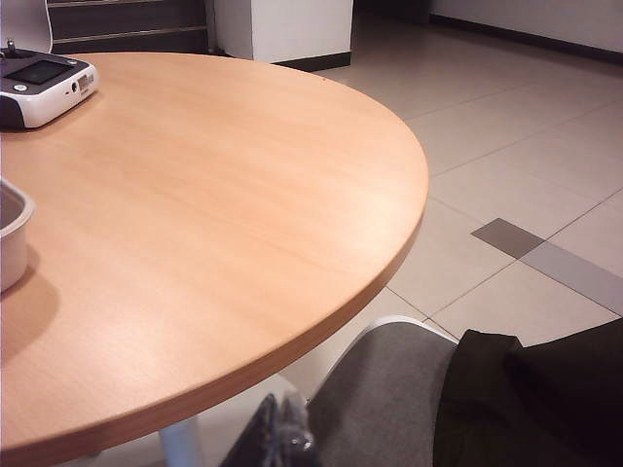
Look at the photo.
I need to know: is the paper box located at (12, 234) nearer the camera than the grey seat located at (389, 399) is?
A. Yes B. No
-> A
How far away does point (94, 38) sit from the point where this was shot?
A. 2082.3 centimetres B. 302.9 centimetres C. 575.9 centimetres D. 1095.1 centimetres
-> B
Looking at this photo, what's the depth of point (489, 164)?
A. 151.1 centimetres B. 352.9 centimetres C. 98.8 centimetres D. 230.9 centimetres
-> D
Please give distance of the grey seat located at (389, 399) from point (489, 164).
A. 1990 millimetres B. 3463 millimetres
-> A
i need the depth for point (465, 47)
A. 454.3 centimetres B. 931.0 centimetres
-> A
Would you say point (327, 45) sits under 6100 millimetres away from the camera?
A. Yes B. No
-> A
